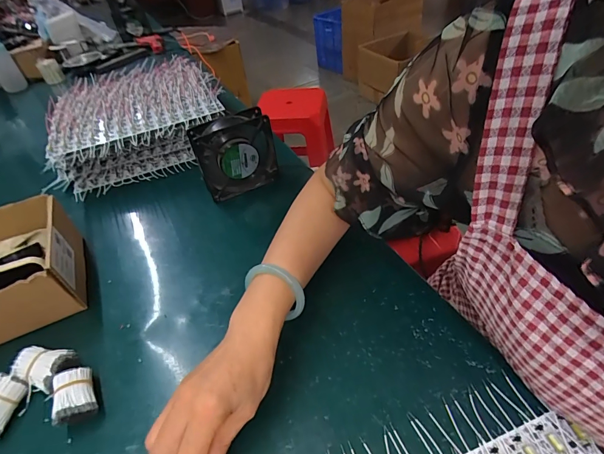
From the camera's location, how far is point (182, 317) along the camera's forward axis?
0.420 m

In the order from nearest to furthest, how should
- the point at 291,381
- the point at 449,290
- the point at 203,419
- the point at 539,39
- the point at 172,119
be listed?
the point at 539,39, the point at 203,419, the point at 291,381, the point at 449,290, the point at 172,119

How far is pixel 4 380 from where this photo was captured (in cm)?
35.5

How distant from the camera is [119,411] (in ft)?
1.145

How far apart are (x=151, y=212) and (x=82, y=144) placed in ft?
0.535

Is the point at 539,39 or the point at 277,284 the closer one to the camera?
the point at 539,39

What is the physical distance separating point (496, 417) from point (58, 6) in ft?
5.770

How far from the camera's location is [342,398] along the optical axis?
33.5 centimetres

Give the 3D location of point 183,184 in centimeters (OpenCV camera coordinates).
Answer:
(-20.9, -7.6, 61.6)

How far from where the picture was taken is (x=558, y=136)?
0.195 metres

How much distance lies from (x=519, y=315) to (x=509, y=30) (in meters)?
0.181

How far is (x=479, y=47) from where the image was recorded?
0.211 meters

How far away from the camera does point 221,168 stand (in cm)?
54.2

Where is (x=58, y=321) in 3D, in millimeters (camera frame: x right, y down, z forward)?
(-302, 117, 431)

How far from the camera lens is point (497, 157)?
22.0cm

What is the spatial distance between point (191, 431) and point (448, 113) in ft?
0.981

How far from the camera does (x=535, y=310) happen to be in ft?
0.757

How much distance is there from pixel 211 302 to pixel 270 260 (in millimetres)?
107

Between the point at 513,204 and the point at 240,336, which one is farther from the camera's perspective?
the point at 240,336

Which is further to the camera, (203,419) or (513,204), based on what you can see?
(203,419)

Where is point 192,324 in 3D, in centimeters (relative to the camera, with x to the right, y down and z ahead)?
(-13.0, 11.5, 41.2)

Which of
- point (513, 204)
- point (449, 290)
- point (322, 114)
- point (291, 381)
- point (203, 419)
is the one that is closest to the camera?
point (513, 204)

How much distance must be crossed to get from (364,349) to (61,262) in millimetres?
374
